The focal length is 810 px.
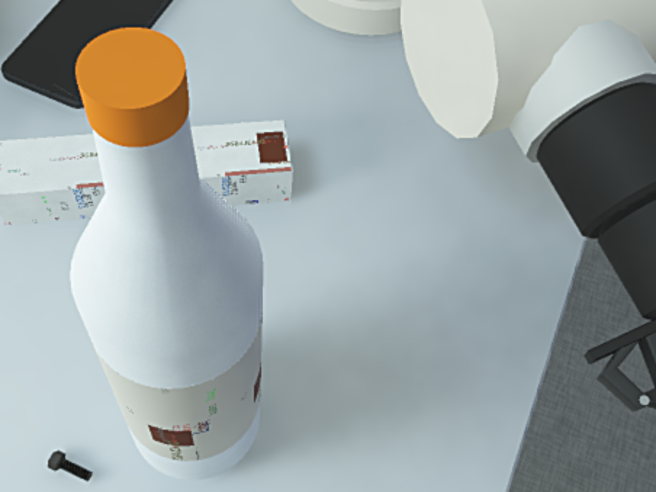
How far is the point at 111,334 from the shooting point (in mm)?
299

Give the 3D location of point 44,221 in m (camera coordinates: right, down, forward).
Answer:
(-0.190, -0.017, 0.536)

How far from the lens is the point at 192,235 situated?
27.5 cm

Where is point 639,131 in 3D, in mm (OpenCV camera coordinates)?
(155, -57, 403)

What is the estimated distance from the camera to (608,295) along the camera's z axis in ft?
4.409

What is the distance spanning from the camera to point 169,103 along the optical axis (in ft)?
0.719

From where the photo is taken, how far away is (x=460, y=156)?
59.4 cm

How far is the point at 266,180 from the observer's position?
535mm

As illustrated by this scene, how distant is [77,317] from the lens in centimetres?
50.5

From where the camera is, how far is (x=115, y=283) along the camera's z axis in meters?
0.284

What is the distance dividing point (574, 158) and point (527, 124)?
0.107 feet

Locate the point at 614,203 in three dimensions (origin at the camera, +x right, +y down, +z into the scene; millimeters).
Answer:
(143, -21, 403)

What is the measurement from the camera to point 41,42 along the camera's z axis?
606 millimetres
